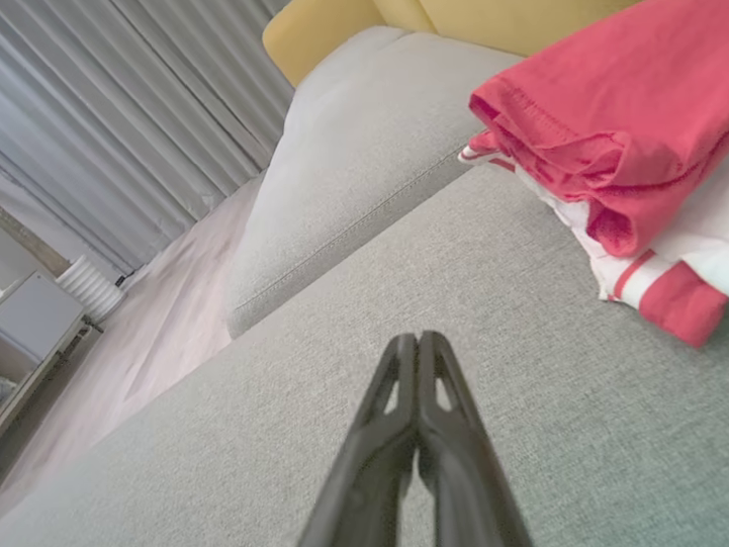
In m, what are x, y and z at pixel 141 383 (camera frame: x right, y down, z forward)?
(-0.807, 0.403, 1.862)

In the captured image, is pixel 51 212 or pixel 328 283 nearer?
pixel 328 283

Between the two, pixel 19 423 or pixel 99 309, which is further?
pixel 99 309

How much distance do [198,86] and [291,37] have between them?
41.01 inches

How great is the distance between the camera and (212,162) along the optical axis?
3.722 meters

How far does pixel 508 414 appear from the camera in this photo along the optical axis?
0.183 metres

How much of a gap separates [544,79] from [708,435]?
0.159 metres

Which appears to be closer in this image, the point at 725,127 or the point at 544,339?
the point at 725,127

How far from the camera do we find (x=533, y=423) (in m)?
0.173

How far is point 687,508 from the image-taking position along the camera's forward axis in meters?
0.124

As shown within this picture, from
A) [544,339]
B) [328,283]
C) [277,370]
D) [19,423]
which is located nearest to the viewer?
[544,339]

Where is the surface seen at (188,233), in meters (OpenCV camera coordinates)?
(-1.264, -0.287, 3.775)

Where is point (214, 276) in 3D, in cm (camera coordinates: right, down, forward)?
(-66.8, 1.7, 232.4)

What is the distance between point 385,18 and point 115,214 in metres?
2.545

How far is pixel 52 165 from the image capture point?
367.6cm

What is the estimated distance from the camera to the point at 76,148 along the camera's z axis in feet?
11.932

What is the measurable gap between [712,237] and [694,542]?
0.309 ft

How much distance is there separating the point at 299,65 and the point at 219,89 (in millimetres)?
931

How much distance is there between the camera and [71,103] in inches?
138.43

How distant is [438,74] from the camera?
2.614 feet

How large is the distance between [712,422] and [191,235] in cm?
373.9

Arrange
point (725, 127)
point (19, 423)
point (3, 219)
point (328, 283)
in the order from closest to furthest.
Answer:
1. point (725, 127)
2. point (328, 283)
3. point (19, 423)
4. point (3, 219)

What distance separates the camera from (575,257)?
8.79 inches
